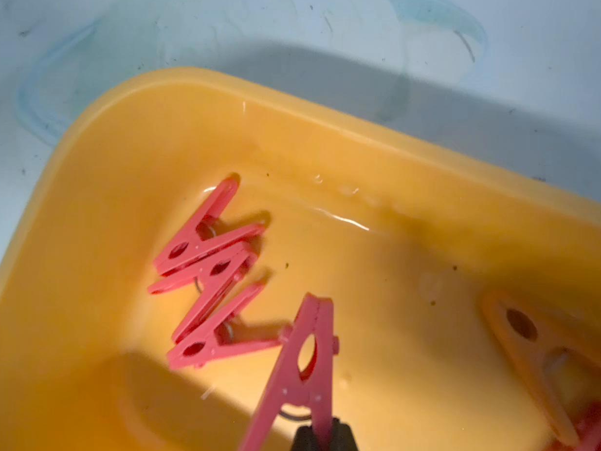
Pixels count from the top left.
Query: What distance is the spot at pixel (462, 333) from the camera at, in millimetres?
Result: It's about 142mm away.
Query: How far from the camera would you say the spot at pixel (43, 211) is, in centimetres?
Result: Roughly 12.3cm from the viewpoint.
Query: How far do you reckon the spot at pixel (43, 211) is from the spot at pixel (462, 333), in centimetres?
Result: About 17.3cm.
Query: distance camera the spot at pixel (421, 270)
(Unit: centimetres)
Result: Approximately 15.0cm.
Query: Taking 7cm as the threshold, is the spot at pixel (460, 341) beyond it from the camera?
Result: Yes
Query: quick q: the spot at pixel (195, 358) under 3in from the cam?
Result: No
